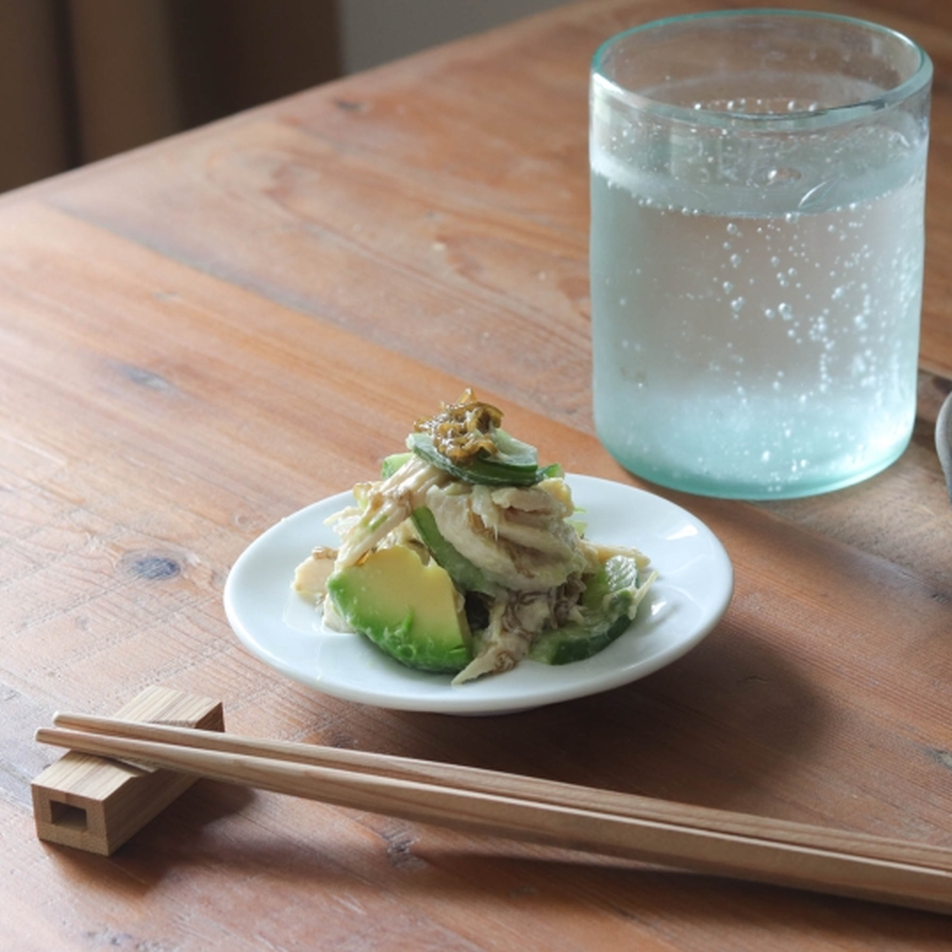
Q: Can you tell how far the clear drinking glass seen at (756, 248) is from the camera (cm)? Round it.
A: I'd say 60 centimetres.
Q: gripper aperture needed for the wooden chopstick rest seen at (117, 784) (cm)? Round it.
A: Looks like 2 centimetres.
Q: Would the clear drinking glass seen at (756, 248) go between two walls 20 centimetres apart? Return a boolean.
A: true
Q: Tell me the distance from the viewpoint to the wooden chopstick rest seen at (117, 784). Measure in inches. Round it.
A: Approximately 20 inches.
